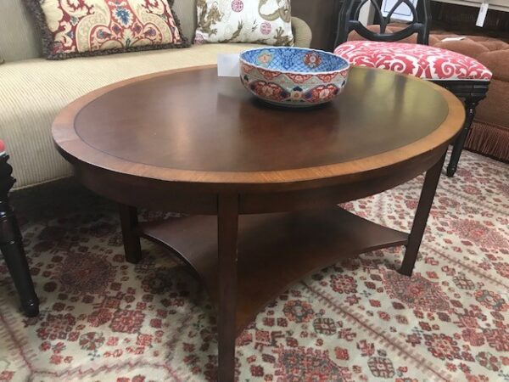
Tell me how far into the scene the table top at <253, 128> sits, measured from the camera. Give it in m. ~1.54 m
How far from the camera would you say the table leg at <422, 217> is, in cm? ~183 cm
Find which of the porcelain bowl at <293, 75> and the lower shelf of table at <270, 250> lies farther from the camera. the lower shelf of table
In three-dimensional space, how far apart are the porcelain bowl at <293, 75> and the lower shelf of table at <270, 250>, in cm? ~50 cm
